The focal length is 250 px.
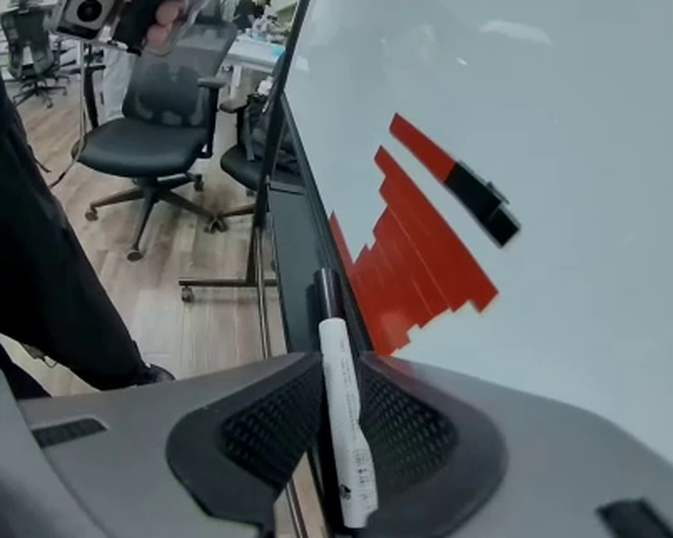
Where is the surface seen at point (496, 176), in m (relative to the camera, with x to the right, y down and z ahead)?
(0.054, -0.030, 0.072)

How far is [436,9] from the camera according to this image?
8.3 centimetres

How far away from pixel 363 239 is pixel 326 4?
0.36m

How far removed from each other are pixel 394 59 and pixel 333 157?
0.10 meters

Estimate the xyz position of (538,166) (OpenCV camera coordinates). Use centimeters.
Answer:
(6.0, -2.9, 5.9)

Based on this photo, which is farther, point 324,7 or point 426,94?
point 324,7

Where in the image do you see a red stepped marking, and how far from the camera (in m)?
[414, 248], 0.112 m

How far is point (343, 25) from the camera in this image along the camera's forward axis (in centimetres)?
18.8

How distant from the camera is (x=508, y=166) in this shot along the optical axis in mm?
68

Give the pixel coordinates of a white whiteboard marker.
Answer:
(339, 408)

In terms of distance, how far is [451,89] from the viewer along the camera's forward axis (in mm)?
85

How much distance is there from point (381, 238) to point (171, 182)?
4.665 ft

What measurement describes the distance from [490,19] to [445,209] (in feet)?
0.27

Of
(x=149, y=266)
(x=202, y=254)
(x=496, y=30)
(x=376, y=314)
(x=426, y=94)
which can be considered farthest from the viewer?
(x=202, y=254)

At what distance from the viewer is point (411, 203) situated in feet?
0.37

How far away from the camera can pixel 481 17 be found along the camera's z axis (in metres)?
0.06

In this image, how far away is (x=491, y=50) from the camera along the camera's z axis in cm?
6.4

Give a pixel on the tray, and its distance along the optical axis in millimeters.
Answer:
[298, 251], 193 millimeters

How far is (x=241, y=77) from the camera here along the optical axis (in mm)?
1906

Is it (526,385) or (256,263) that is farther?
(256,263)
